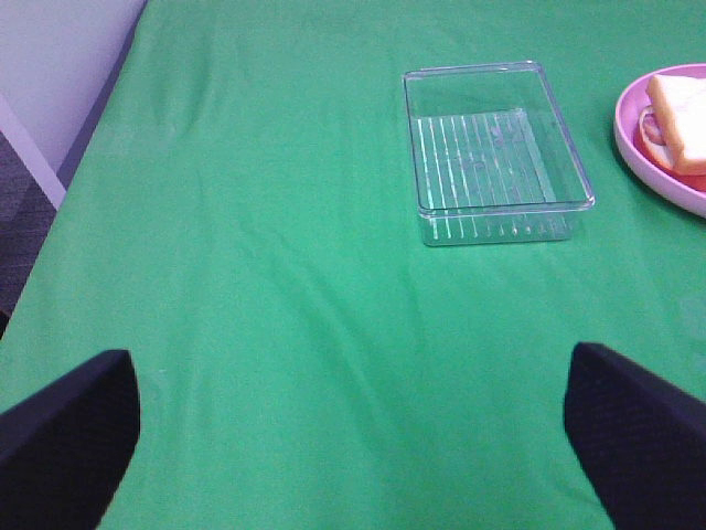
**Question:** the depth at the surface at column 295, row 403?
**Answer:** 14.8 inches

**Question:** Which one is deeper in the image, the surface at column 109, row 402 or the surface at column 121, row 281?
**Answer:** the surface at column 121, row 281

**Question:** Which has the larger distance to the camera, the surface at column 59, row 138 or the surface at column 207, row 197?
**Answer:** the surface at column 59, row 138

**Question:** Please tell me the depth of the surface at column 556, row 71 as seen from the camera.
**Answer:** 23.8 inches

**Question:** Please determine how far apart the surface at column 207, row 197 and the surface at column 184, row 496 are.
**Answer:** 10.4 inches

**Question:** Could you estimate how far the surface at column 184, row 496 is from the camera?
**Answer:** 13.5 inches

